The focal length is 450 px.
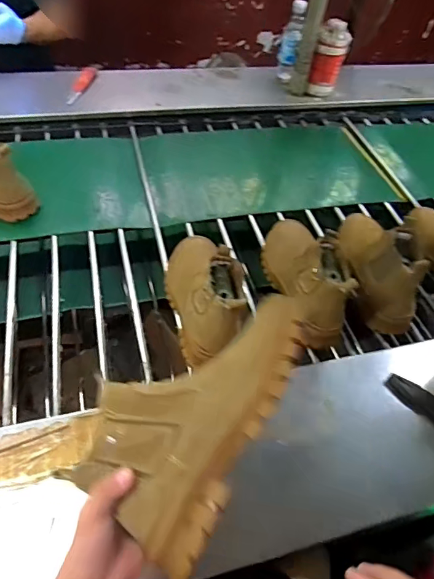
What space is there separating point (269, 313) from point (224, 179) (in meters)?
0.787

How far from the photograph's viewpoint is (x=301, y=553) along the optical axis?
24.65 inches

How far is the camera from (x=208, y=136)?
4.224 feet

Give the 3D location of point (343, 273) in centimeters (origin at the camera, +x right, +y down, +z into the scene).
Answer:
(21.3, -2.6, 75.7)

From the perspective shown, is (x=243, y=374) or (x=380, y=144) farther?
(x=380, y=144)

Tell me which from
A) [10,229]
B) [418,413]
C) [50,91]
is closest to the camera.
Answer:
[418,413]

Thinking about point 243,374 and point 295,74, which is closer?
point 243,374

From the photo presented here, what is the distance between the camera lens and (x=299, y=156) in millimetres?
1317

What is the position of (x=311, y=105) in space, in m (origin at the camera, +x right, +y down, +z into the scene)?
(0.300, -0.585, 1.430)

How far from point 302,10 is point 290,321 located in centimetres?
129.6

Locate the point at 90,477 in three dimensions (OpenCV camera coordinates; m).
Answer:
(-0.116, 0.172, 0.412)

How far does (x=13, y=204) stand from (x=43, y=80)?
85.2cm

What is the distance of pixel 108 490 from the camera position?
0.399 meters

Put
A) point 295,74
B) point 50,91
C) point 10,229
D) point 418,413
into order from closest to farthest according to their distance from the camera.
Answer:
point 418,413 → point 10,229 → point 295,74 → point 50,91

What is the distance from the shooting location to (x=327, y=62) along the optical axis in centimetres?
136.3

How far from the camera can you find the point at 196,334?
0.724 metres

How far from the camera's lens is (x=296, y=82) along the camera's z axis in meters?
1.422

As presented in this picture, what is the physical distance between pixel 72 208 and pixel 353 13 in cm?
150.7

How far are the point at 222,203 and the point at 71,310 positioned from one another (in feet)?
1.673

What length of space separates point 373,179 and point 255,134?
1.194 ft

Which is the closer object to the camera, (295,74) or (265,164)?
(265,164)

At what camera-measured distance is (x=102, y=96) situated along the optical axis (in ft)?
4.183

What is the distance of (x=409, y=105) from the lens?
1526 mm
